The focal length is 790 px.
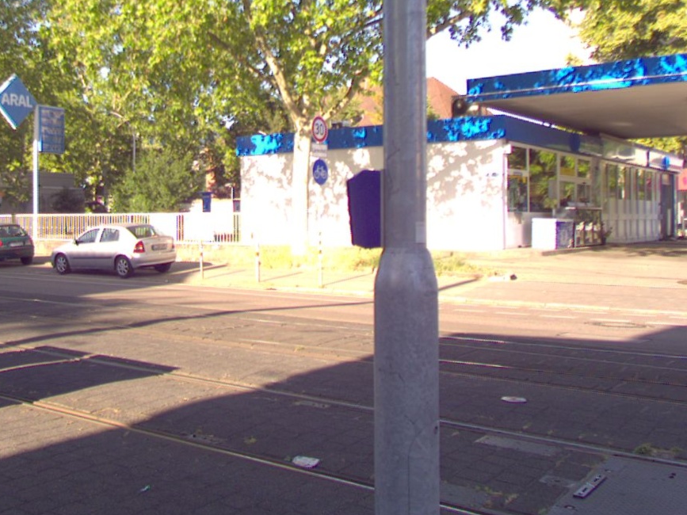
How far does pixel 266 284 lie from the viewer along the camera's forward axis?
61.2 feet

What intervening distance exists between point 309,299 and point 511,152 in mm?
10776

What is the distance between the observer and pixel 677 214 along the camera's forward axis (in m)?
45.4

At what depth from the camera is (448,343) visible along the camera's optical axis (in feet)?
29.4

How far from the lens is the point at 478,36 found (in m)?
21.0

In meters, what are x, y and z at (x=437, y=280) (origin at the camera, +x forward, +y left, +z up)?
(18.65, -2.04, -0.49)

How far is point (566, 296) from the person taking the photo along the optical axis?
1584 cm

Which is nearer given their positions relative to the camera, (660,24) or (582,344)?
(582,344)

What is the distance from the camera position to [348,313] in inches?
478

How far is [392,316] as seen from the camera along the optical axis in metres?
11.7

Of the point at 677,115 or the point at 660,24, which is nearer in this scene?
the point at 677,115

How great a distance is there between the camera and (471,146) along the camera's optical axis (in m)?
24.3

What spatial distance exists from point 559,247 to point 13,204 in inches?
1530

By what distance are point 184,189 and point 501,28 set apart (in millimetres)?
15747

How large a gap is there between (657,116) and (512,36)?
393 inches

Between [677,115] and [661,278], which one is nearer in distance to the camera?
[661,278]

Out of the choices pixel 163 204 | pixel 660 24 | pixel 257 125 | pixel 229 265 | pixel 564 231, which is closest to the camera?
pixel 229 265

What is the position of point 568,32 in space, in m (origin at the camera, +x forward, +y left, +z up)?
(64.02, -16.89, 16.91)

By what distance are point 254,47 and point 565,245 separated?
11.1 m

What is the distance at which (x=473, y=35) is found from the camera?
20.9 m

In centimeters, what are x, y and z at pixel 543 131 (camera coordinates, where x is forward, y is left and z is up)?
(2644, -615, 391)

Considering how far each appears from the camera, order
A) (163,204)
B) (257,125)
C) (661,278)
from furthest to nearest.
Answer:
1. (257,125)
2. (163,204)
3. (661,278)

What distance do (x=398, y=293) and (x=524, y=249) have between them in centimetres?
922
